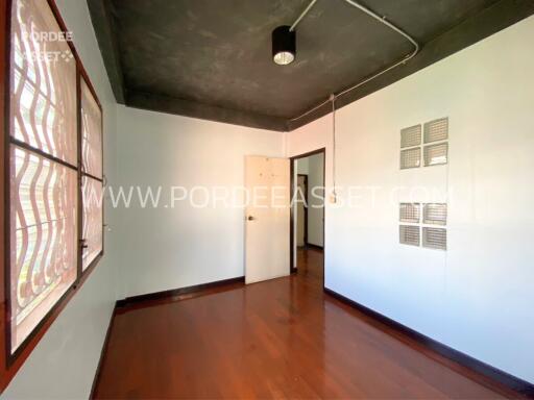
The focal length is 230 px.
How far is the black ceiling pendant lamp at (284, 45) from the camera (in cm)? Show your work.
Opposite edges: (284, 25), (284, 65)
True size ~ 32.3 cm
Size in pixels = 65 - 25 = 40 px
Distance from the camera = focal length * true size / size in pixels = 230 * 32.3 / 40 = 185.7 cm
